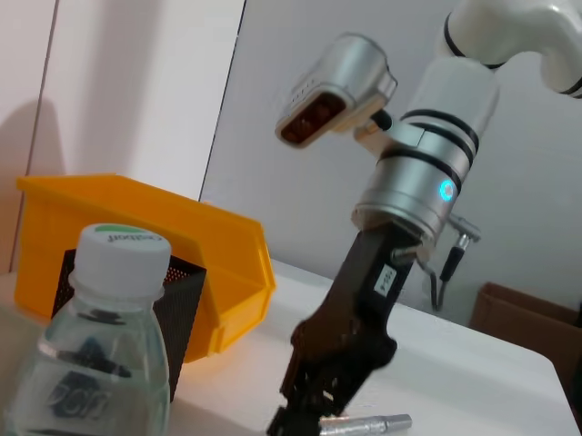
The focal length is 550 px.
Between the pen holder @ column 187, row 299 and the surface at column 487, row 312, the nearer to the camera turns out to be the pen holder @ column 187, row 299.
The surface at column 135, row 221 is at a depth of 0.450 m.
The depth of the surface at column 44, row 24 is 0.531 m.
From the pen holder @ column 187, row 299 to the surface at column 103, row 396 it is 0.211 m.
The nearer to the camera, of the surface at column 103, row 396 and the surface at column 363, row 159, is the surface at column 103, row 396.
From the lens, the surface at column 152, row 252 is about 0.191 m away.
